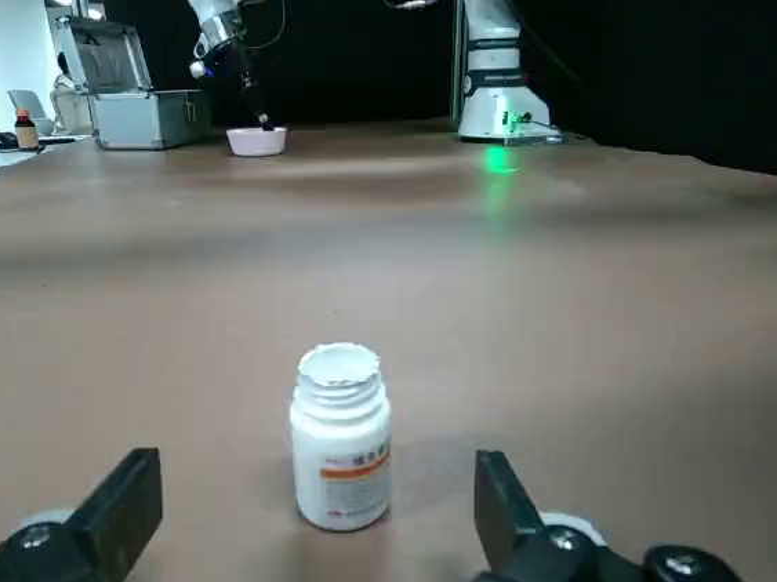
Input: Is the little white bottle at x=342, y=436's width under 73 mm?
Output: Yes
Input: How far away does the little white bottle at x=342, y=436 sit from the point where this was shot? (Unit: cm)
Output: About 16 cm
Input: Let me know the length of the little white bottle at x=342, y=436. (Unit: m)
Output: About 0.06 m
